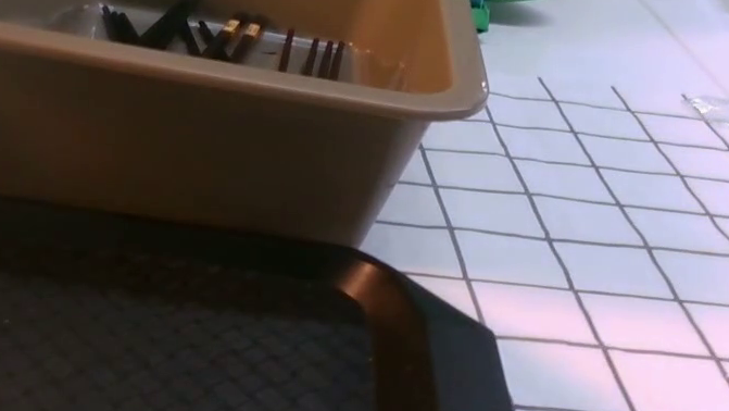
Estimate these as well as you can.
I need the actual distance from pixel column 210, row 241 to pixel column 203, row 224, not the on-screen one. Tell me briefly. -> Roughly 0.014 metres in a straight line.
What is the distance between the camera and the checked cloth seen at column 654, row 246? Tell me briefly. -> Depth: 0.486 metres.
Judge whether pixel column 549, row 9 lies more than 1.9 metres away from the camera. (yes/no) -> no
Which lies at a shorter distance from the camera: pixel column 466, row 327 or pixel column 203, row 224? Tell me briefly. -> I'd say pixel column 466, row 327.
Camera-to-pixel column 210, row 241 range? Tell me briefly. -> The camera is 0.396 metres from pixel column 210, row 241.
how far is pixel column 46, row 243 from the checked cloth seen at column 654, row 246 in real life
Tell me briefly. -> Straight line: 0.284 metres.
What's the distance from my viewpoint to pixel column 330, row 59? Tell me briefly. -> Approximately 0.602 metres.
